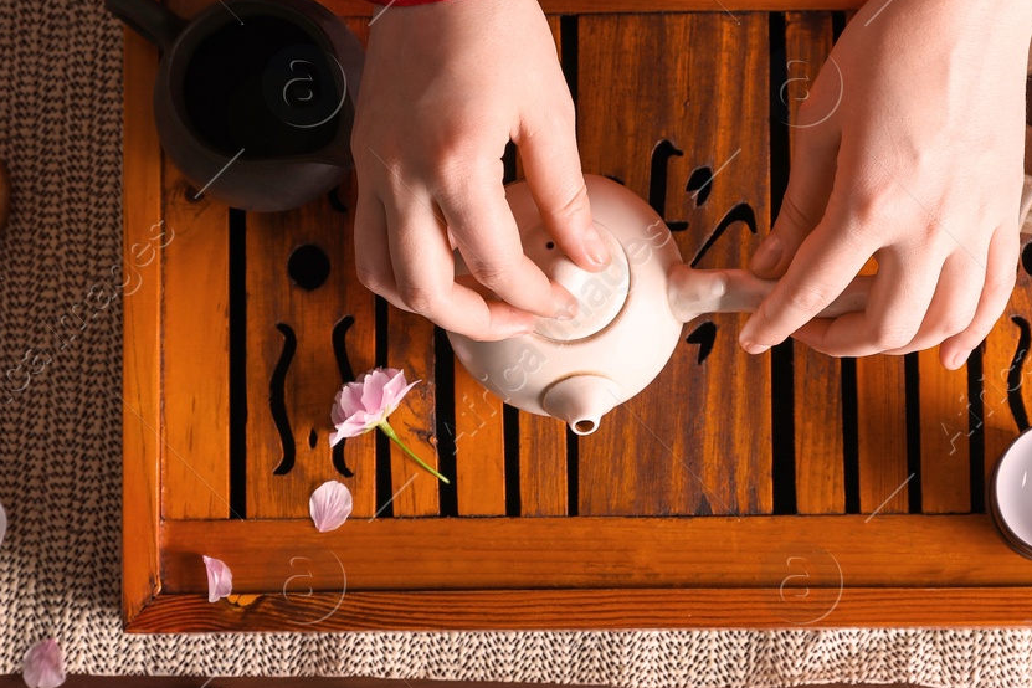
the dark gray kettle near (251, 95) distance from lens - 48.7 cm.
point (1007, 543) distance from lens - 50.7 cm.
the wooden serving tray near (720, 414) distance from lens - 51.8 cm.
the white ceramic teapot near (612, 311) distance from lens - 44.4 cm.
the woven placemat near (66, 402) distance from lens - 58.9 cm.
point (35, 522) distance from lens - 58.6 cm.
